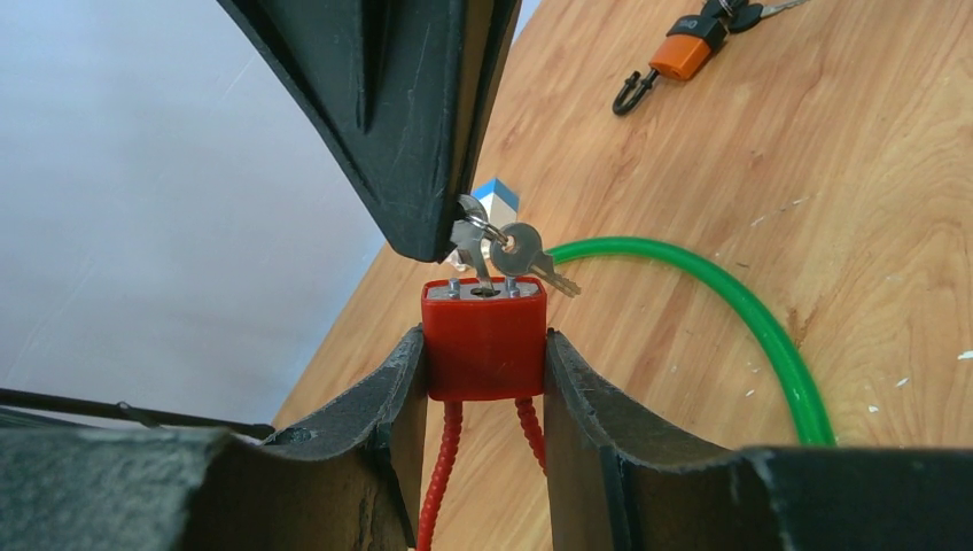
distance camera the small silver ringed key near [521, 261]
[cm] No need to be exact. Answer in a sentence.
The camera sees the small silver ringed key near [521, 261] at a depth of 13 centimeters.

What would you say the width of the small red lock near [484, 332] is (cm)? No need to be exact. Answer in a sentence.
For the small red lock near [484, 332], the width is 3 centimeters.

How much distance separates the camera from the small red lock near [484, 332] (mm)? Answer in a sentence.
The small red lock near [484, 332] appears at a camera distance of 131 millimeters.

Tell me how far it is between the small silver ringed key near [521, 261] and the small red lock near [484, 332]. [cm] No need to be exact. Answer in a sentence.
The actual distance between the small silver ringed key near [521, 261] and the small red lock near [484, 332] is close to 2 centimeters.

